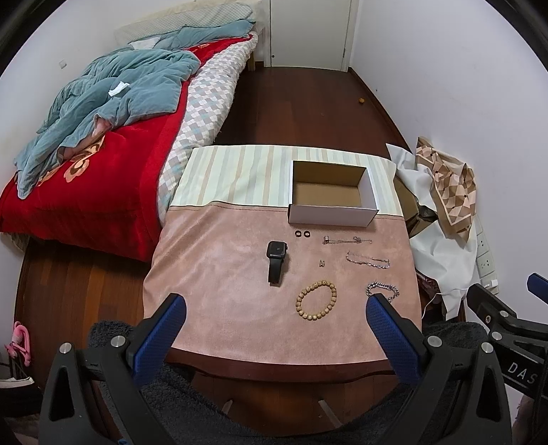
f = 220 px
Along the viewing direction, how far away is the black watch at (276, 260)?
The depth is 376mm.
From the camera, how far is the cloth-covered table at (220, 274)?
About 406mm.
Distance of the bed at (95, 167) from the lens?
The depth is 496mm.
